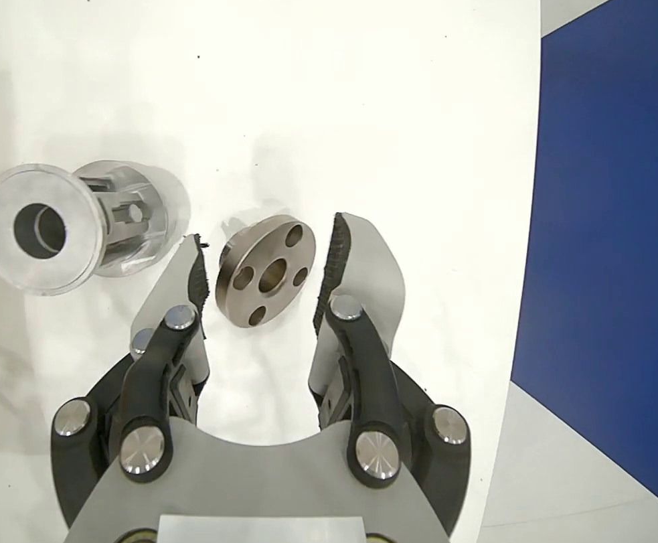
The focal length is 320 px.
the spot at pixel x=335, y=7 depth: 58.0cm
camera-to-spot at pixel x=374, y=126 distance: 64.3cm
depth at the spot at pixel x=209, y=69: 55.5cm
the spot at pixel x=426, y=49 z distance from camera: 63.9cm
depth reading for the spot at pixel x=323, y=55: 59.3cm
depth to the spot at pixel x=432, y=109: 66.2cm
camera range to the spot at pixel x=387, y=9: 60.7cm
